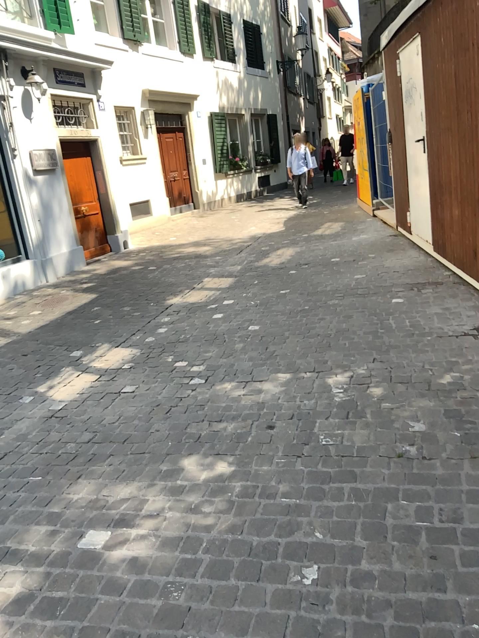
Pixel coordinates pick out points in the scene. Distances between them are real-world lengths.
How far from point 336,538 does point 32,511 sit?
4.41 feet

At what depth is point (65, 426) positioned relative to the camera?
10.3 feet

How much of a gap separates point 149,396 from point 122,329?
1.66 meters

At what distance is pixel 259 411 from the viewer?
9.63 feet

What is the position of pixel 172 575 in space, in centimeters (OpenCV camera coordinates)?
(-23, 89, 184)

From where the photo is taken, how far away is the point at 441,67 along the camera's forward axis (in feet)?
13.8

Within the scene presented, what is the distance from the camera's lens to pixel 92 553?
79.4 inches

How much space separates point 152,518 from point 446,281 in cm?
363

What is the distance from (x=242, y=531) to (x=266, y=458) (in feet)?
1.63

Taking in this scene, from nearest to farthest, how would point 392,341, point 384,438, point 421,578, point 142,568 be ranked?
point 421,578, point 142,568, point 384,438, point 392,341

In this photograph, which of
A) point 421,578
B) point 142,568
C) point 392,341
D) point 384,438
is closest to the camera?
point 421,578

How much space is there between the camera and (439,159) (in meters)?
4.59

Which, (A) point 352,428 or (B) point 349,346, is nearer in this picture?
(A) point 352,428

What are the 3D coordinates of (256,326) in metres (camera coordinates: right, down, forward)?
(0.14, 0.08, 4.40)

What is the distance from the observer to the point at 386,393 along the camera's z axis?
9.47 feet

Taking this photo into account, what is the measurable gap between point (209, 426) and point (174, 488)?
56 centimetres

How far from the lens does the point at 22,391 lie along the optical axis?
12.3 feet

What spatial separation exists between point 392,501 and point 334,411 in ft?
2.59

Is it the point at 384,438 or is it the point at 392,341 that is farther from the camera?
the point at 392,341

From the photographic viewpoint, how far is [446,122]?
13.9 ft

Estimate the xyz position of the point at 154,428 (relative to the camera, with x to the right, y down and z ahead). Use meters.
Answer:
(-0.47, 0.61, 2.94)

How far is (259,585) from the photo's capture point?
1734 millimetres

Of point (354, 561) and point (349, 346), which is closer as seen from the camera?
point (354, 561)
